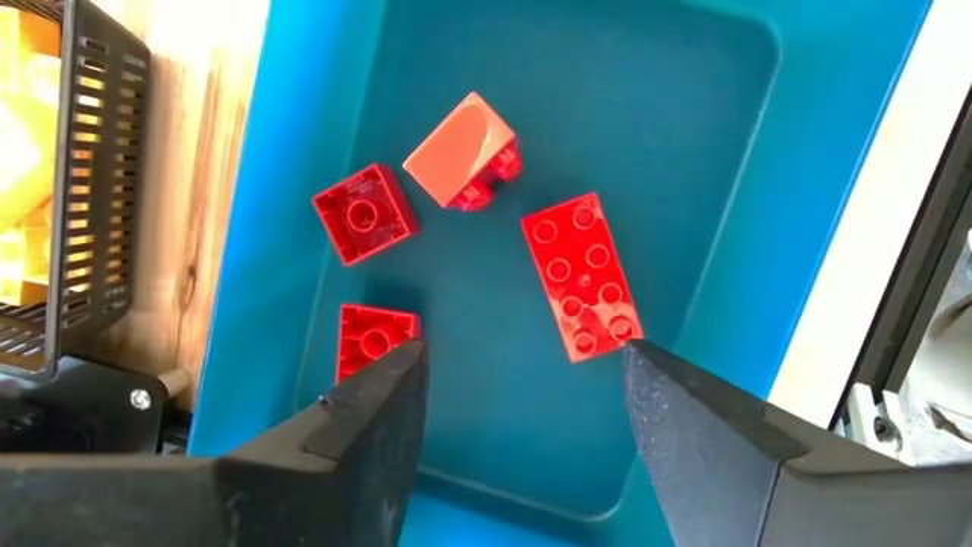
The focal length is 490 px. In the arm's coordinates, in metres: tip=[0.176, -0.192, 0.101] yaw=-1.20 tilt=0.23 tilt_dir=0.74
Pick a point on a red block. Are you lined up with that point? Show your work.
Red block: at (565, 230)
Spot straight below the gripper: (534, 287)
Error right in the picture ≈ 0.011 m
Error up in the picture ≈ 0.027 m
Picture right, in the arm's axes = (cos(yaw), sin(yaw)) = (cos(-1.20), sin(-1.20)) = (0.362, -0.932)
Picture up, in the arm's axes = (-sin(yaw), cos(yaw)) = (0.932, 0.362)
Move = error right * picture right + error up * picture up = 0.011 * (0.362, -0.932) + 0.027 * (0.932, 0.362) = (0.029, 0.000) m
Target = tip + move = (0.176, -0.192) + (0.029, 0.000) = (0.205, -0.192) m
Length of the move = sqrt(0.029^2 + 0.000^2) = 0.029 m
Lined up (within 0.02 m)? 0.029 >= 0.02, so no
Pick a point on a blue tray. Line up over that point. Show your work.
Blue tray: at (693, 108)
Spot straight below the gripper: (534, 287)
Error right in the picture ≈ 0.065 m
Error up in the picture ≈ 0.077 m
Picture right, in the arm's axes = (cos(yaw), sin(yaw)) = (cos(-1.20), sin(-1.20)) = (0.362, -0.932)
Picture up, in the arm's axes = (-sin(yaw), cos(yaw)) = (0.932, 0.362)
Move = error right * picture right + error up * picture up = 0.065 * (0.362, -0.932) + 0.077 * (0.932, 0.362) = (0.095, -0.033) m
Target = tip + move = (0.176, -0.192) + (0.095, -0.033) = (0.271, -0.225) m
Length of the move = sqrt(0.095^2 + (-0.033)^2) = 0.101 m
Lined up before moving (within 0.02 m)? 0.101 >= 0.02, so no
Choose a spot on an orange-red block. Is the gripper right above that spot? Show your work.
Orange-red block: at (467, 157)
Spot straight below the gripper: (534, 287)
Error right in the picture ≈ -0.021 m
Error up in the picture ≈ 0.050 m
Picture right, in the arm's axes = (cos(yaw), sin(yaw)) = (cos(-1.20), sin(-1.20)) = (0.362, -0.932)
Picture up, in the arm's axes = (-sin(yaw), cos(yaw)) = (0.932, 0.362)
Move = error right * picture right + error up * picture up = -0.021 * (0.362, -0.932) + 0.050 * (0.932, 0.362) = (0.039, 0.038) m
Target = tip + move = (0.176, -0.192) + (0.039, 0.038) = (0.215, -0.154) m
Length of the move = sqrt(0.039^2 + 0.038^2) = 0.054 m
Lined up (within 0.02 m)? 0.054 >= 0.02, so no
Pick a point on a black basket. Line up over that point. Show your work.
Black basket: at (102, 116)
Spot straight below the gripper: (534, 287)
Error right in the picture ≈ -0.176 m
Error up in the picture ≈ 0.073 m
Picture right, in the arm's axes = (cos(yaw), sin(yaw)) = (cos(-1.20), sin(-1.20)) = (0.362, -0.932)
Picture up, in the arm's axes = (-sin(yaw), cos(yaw)) = (0.932, 0.362)
Move = error right * picture right + error up * picture up = -0.176 * (0.362, -0.932) + 0.073 * (0.932, 0.362) = (0.004, 0.190) m
Target = tip + move = (0.176, -0.192) + (0.004, 0.190) = (0.180, -0.002) m
Length of the move = sqrt(0.004^2 + 0.190^2) = 0.190 m
Lined up before moving (within 0.02 m)? 0.190 >= 0.02, so no
